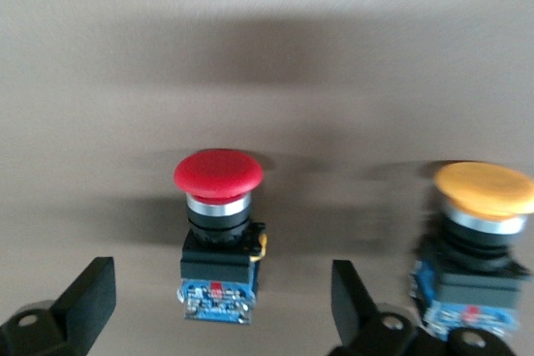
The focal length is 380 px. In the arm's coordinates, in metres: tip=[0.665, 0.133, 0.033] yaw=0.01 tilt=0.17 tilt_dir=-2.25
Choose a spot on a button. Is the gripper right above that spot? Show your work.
Button: pixel (218, 229)
Going straight down, the gripper lands at: (228, 262)
Offset right in the image ≈ -0.004 m
Offset up in the image ≈ 0.016 m
Image right, in the arm's axes = (cos(yaw), sin(yaw)) = (cos(0.01), sin(0.01)) = (1.000, 0.010)
Image up, in the arm's axes = (-sin(yaw), cos(yaw)) = (-0.010, 1.000)
Move = offset right × image right + offset up × image up = -0.004 × (1.000, 0.010) + 0.016 × (-0.010, 1.000) = (-0.004, 0.016) m
New position = tip + move = (0.665, 0.133) + (-0.004, 0.016) = (0.661, 0.149) m
Length of the move = √((-0.004)² + 0.016²) = 0.016 m
Lined up (within 0.02 m)? 0.016 < 0.02, so yes
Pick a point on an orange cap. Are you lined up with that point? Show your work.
Orange cap: pixel (488, 190)
Going straight down, the gripper lands at: (228, 262)
Offset right in the image ≈ 0.107 m
Offset up in the image ≈ 0.037 m
Image right, in the arm's axes = (cos(yaw), sin(yaw)) = (cos(0.01), sin(0.01)) = (1.000, 0.010)
Image up, in the arm's axes = (-sin(yaw), cos(yaw)) = (-0.010, 1.000)
Move = offset right × image right + offset up × image up = 0.107 × (1.000, 0.010) + 0.037 × (-0.010, 1.000) = (0.107, 0.038) m
New position = tip + move = (0.665, 0.133) + (0.107, 0.038) = (0.772, 0.171) m
Length of the move = √(0.107² + 0.038²) = 0.114 m
Lined up (within 0.02 m)? 0.114 ≥ 0.02, so no
